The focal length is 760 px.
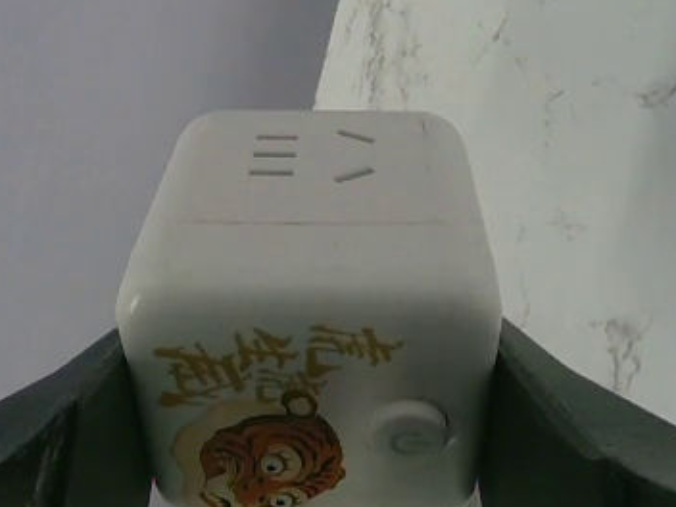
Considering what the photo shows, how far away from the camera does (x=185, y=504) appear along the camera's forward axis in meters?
0.124

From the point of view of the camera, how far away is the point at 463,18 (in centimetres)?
28.7

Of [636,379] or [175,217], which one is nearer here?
[175,217]

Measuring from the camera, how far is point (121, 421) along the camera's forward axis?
0.105 metres

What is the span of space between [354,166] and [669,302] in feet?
0.430

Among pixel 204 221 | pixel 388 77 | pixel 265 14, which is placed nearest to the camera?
pixel 204 221

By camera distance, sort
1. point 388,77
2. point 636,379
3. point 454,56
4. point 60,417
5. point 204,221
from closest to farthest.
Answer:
point 60,417
point 204,221
point 636,379
point 454,56
point 388,77

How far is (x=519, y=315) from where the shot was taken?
0.853 feet

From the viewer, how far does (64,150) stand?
14.04 inches

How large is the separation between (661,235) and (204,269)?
0.529ft

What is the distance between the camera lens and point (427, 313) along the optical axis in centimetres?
10.3

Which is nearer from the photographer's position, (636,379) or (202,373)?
(202,373)

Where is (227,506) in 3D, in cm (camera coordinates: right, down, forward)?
(-1.8, 4.1, 12.3)

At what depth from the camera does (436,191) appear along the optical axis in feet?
0.398

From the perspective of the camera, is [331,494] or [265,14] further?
[265,14]

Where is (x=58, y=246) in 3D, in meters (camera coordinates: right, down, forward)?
(-0.139, -0.004, 0.373)

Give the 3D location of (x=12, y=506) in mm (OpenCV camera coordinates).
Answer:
(-30, 23, 69)

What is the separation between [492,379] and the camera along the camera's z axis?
4.46 inches

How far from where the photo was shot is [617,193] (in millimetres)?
231

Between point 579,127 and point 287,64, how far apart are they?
7.74 inches

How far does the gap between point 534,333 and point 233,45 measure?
21.9 centimetres

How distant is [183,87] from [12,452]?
0.318m
